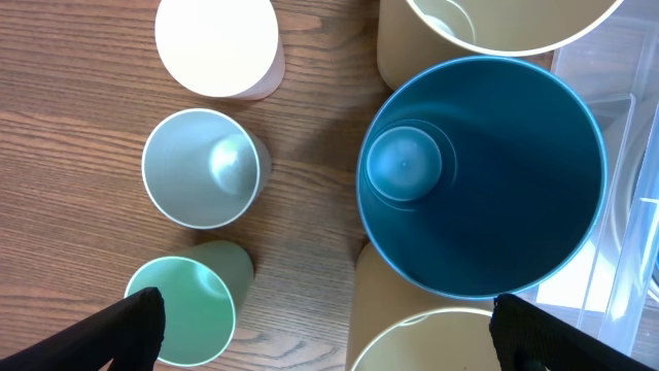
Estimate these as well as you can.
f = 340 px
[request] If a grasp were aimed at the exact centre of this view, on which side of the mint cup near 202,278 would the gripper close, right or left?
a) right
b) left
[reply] a
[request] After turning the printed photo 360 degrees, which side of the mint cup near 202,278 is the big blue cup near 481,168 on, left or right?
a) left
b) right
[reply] b
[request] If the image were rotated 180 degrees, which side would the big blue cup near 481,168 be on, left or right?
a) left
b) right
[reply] a
